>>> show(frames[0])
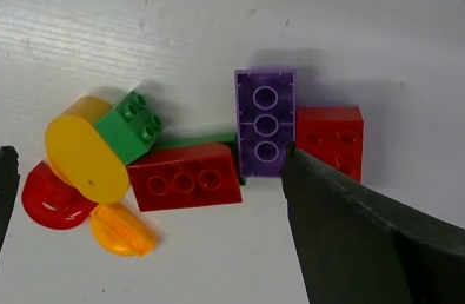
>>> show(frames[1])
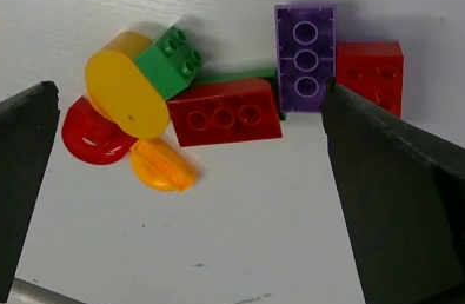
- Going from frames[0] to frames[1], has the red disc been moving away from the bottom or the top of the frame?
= the bottom
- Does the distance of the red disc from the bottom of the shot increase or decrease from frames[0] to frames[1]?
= increase
